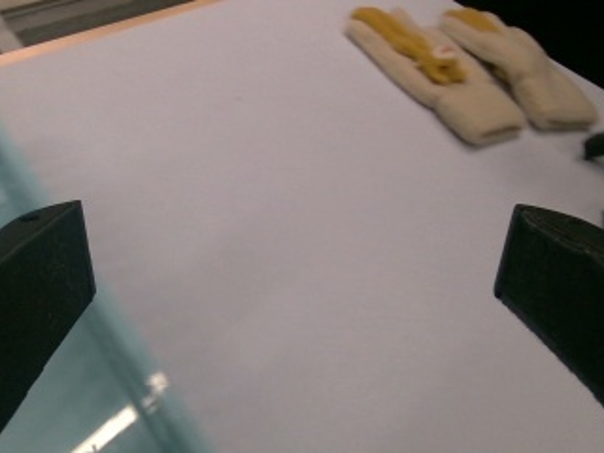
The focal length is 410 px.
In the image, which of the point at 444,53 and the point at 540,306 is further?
the point at 444,53

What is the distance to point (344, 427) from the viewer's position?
21.2 cm

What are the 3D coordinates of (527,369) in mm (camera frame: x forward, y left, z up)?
(258, -136, -86)

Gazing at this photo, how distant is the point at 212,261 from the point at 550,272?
200 millimetres

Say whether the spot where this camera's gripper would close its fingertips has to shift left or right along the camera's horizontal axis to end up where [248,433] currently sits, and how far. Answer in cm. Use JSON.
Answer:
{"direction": "left", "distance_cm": 2.7}

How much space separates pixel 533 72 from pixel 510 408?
312 millimetres

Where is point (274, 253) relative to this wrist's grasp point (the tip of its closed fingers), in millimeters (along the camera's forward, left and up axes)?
(149, 18, -15)

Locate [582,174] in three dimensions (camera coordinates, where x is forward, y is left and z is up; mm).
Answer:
(383, -248, 46)

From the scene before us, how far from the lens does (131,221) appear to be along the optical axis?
24.9cm

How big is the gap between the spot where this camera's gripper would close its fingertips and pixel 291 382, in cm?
13.3

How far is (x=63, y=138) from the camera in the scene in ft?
0.894

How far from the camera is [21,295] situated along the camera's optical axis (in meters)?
0.061

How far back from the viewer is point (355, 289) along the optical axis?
0.260m

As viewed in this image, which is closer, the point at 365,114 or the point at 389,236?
the point at 389,236

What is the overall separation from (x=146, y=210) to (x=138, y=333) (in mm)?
81

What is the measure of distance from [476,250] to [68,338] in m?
0.266

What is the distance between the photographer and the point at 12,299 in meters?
0.058

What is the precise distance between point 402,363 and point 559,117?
0.296 m

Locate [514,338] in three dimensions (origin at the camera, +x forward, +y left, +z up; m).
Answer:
(0.268, -0.133, -0.071)

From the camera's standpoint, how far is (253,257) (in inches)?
10.05

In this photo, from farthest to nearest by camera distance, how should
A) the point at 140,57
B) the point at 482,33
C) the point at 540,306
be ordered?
1. the point at 482,33
2. the point at 140,57
3. the point at 540,306

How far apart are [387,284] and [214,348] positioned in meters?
0.118

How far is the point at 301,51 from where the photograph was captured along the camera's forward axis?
39.8 cm

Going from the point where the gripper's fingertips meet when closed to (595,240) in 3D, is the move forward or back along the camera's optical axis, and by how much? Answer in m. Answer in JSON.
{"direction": "back", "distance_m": 0.044}

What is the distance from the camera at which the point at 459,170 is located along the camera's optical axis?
13.64 inches

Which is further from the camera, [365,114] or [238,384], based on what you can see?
[365,114]

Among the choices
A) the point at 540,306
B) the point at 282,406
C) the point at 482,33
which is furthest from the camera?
the point at 482,33
